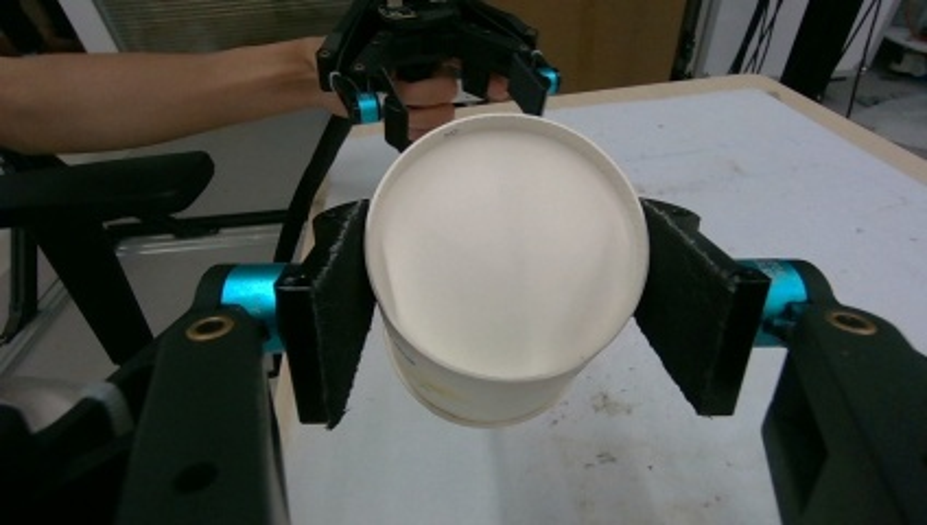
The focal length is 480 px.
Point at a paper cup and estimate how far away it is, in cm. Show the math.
Position in the image: (506, 239)
Edges: (378, 300), (644, 229)
Size in pixels = √((644 - 378)² + (300 - 229)²) = 275 px
True size ≈ 5.5 cm
Distance = focal length × true size / size in pixels = 480 × 5.5 / 275 = 9.6 cm
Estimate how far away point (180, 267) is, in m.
1.503
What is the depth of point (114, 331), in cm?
49.1
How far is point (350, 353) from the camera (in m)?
0.090
